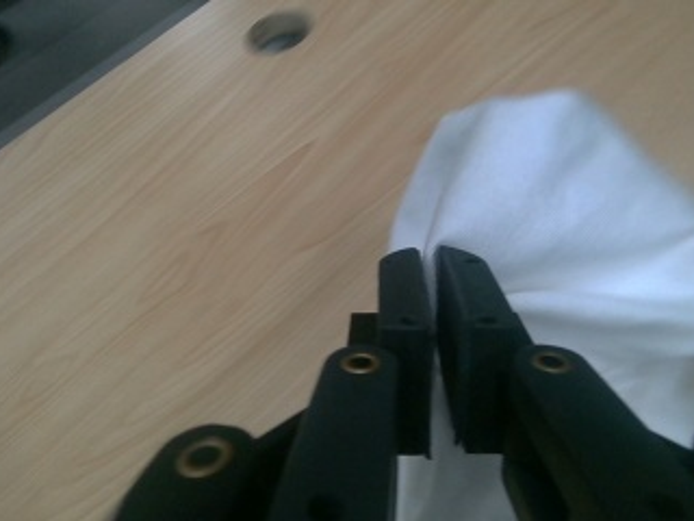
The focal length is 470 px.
Distance of the surface at [146, 359] from the lens? In cm, please. A rough figure will do.

About 24 centimeters

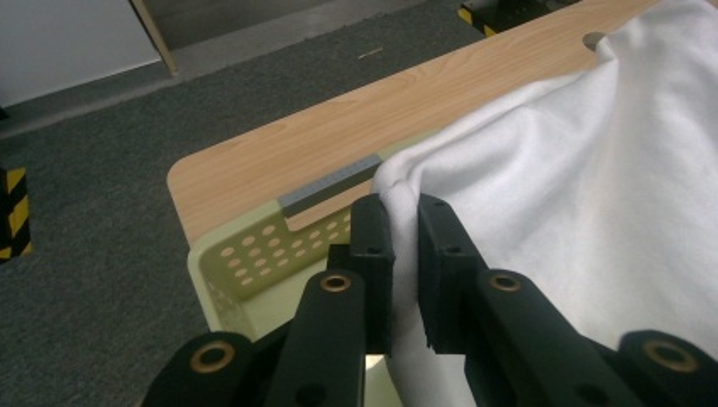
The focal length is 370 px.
Distance of the surface at [26, 370] from the lens? In cm, please. A rough figure will do.

About 81 centimeters

